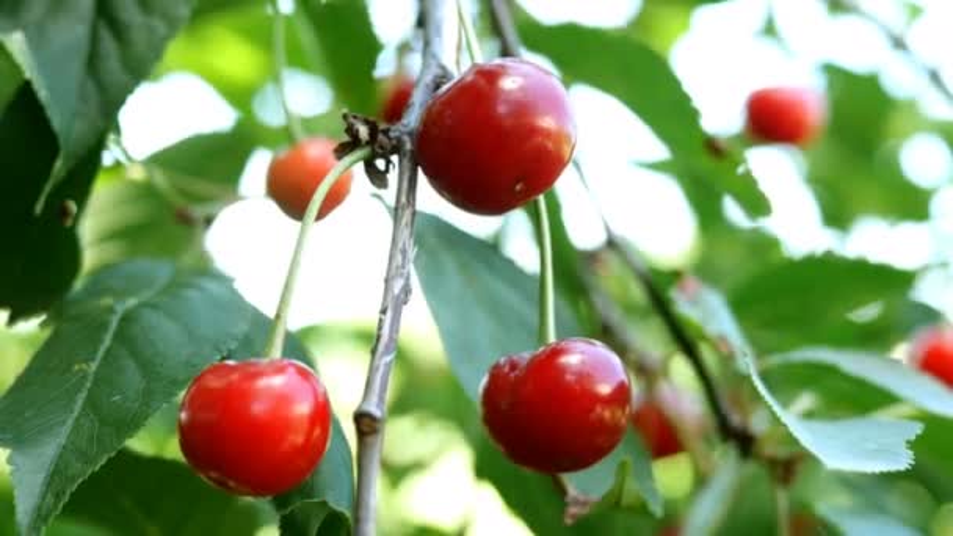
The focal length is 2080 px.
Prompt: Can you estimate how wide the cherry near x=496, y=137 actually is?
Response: 0.8 inches.

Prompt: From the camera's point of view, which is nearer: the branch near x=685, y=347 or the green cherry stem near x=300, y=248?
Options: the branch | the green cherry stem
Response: the green cherry stem

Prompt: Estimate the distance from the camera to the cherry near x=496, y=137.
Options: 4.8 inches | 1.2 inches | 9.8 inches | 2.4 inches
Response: 9.8 inches

